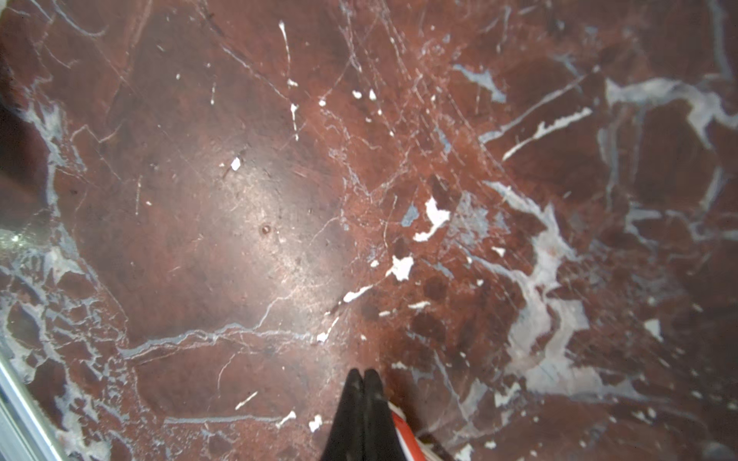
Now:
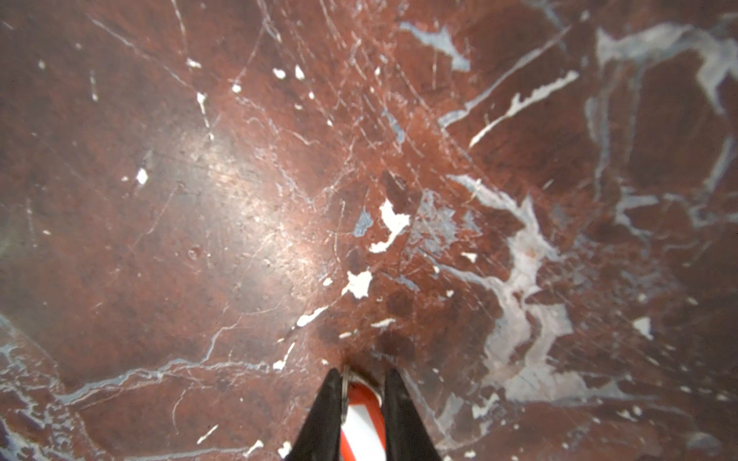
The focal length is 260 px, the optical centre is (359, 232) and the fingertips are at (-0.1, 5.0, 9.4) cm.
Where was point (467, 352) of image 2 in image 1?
[493, 339]
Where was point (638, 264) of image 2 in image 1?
[646, 270]
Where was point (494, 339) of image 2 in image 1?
[518, 329]
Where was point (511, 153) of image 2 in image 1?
[536, 168]
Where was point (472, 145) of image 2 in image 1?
[504, 158]
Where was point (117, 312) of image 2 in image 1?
[190, 276]
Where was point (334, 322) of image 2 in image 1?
[376, 300]
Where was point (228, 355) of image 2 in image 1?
[278, 324]
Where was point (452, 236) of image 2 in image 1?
[484, 232]
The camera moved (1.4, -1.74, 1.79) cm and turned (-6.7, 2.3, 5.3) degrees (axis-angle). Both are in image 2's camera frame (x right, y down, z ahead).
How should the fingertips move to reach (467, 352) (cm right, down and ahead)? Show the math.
Match in image 1: (493, 339)
Lens distortion: small
Without the rotation = (493, 339) rotated by (6.7, -2.3, -5.3) degrees = (483, 292)
Parallax in y = 292 - 352 = -60 px
Pixels from centre = 292 - 232 = 60 px
Depth = (focal length * move down - pixels from centre * move ahead) / parallax = (260 * (-1.74) - 60 * 1.79) / (-60) = (-452.4 - 107.4) / (-60) = -559.8 / (-60) = 9.3 cm
Right of the camera ≈ 3.9 cm
Down from the camera ≈ 4.0 cm
Offset = (right, down, depth) - fingertips = (3.9, 4.0, 9.3) - (-0.1, 5.0, 9.4) = (4.0, -1.0, -0.1) cm
Is that point where the fingertips would close? maybe
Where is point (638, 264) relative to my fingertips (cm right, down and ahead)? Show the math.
Match in image 1: (646, 270)
Lens distortion: small
Without the rotation = (646, 270) rotated by (6.7, -2.3, -5.3) degrees = (624, 214)
Parallax in y = 214 - 264 = -50 px
Pixels from centre = 214 - 232 = -18 px
Depth = (focal length * move down - pixels from centre * move ahead) / parallax = (260 * (-1.74) - (-18) * 1.79) / (-50) = (-452.4 - (-32.22)) / (-50) = -420.18 / (-50) = 8.4 cm
Right of the camera = (x - centre x) * depth / focal length = (638 - 359) * 8.4 / 260 = 9.0 cm
Down from the camera = (y - centre y) * depth / focal length = (264 - 232) * 8.4 / 260 = 1.0 cm
Offset = (right, down, depth) - fingertips = (9.0, 1.0, 8.4) - (-0.1, 5.0, 9.4) = (9.1, -4.0, -1.0) cm
Is that point where the fingertips would close? no
